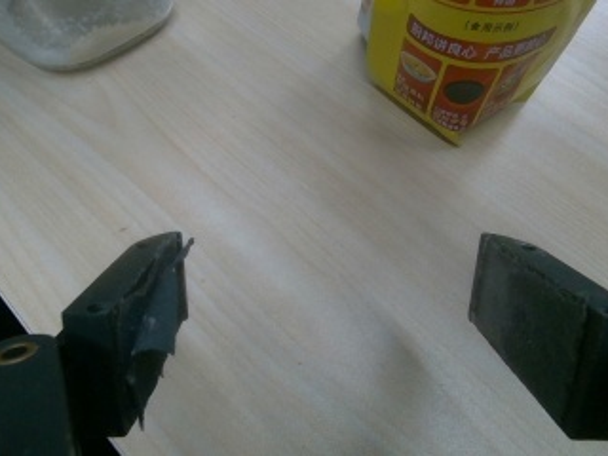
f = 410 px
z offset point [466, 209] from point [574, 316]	81 millimeters
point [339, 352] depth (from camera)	120 millimeters
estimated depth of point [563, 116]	177 millimeters
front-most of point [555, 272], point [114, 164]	point [555, 272]
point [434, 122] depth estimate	159 millimeters
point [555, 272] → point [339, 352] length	63 millimeters
